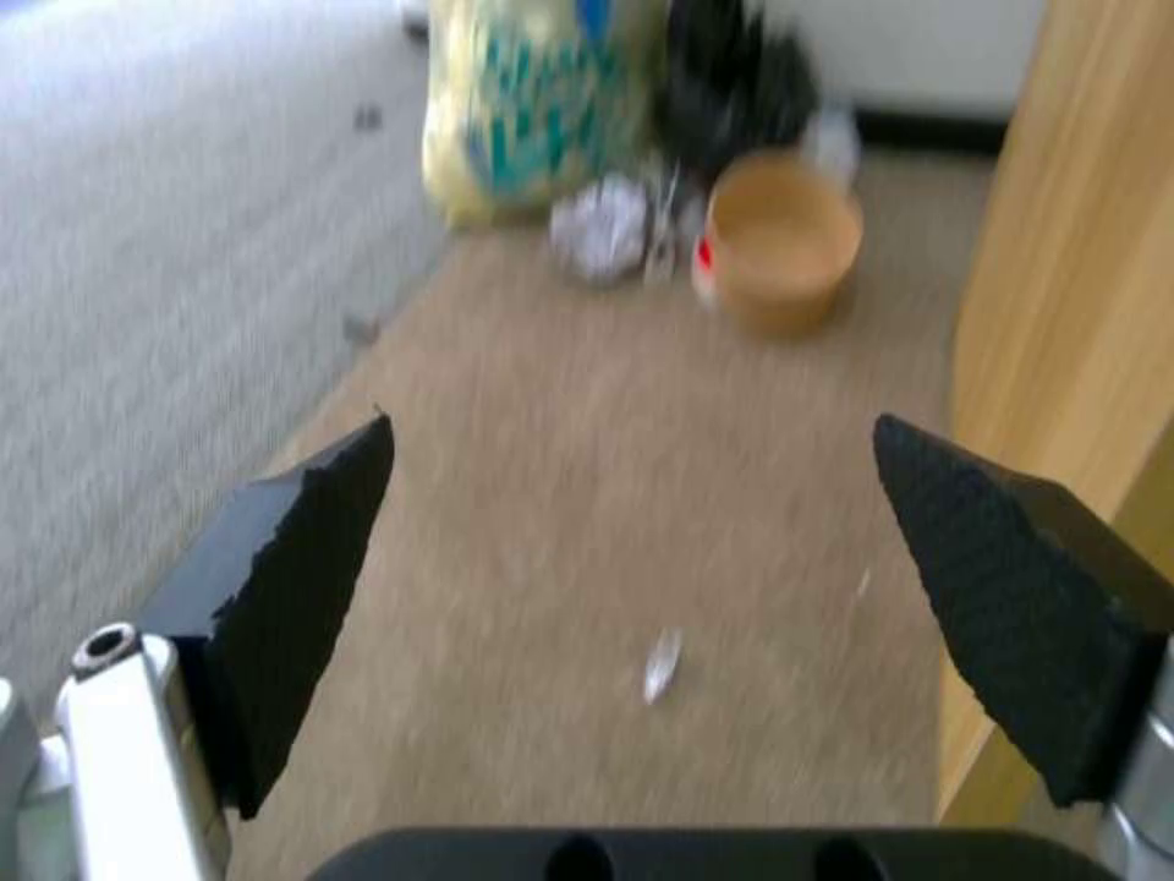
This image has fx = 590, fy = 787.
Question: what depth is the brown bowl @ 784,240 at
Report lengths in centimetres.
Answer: It's about 59.0 centimetres away.

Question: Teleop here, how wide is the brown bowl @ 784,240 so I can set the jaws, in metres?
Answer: Probably around 0.141 metres.

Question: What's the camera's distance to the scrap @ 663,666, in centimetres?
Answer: It's about 38.2 centimetres away.

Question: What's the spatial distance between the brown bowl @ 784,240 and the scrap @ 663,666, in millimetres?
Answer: It comes to 365 millimetres.

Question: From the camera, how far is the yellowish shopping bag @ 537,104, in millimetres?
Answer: Its depth is about 660 millimetres.

